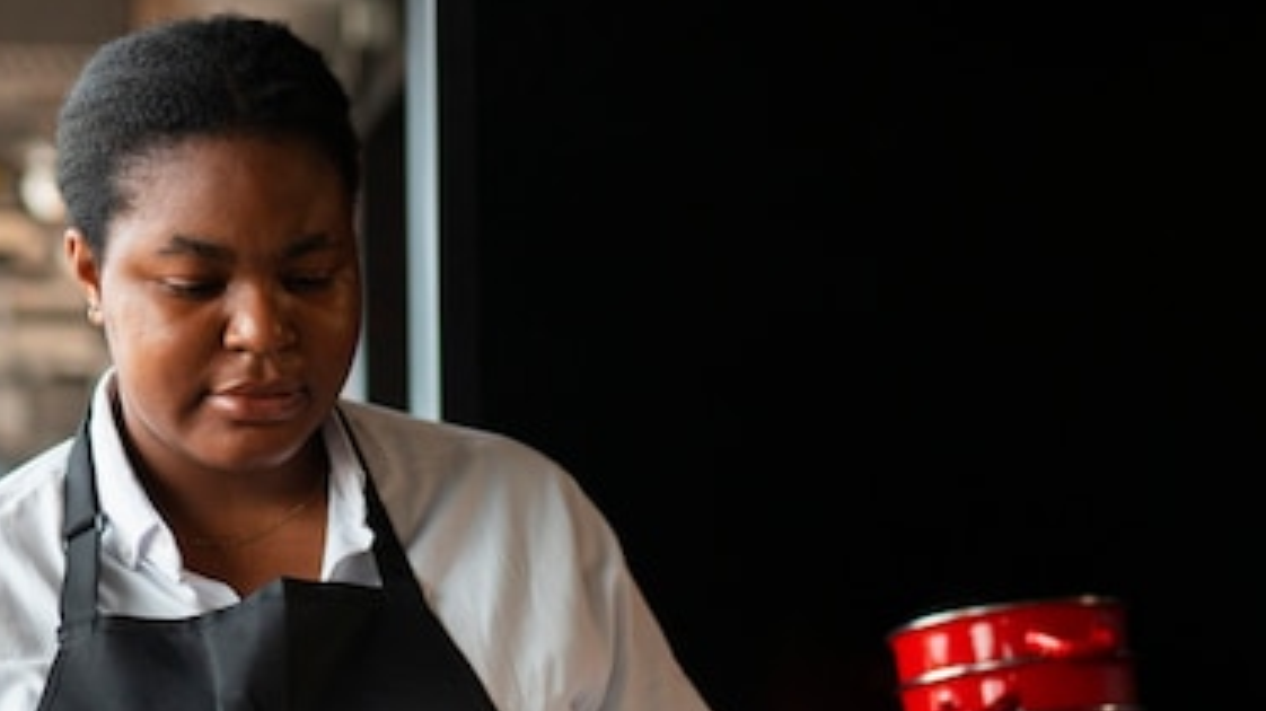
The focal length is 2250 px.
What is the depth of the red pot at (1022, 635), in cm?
198.1
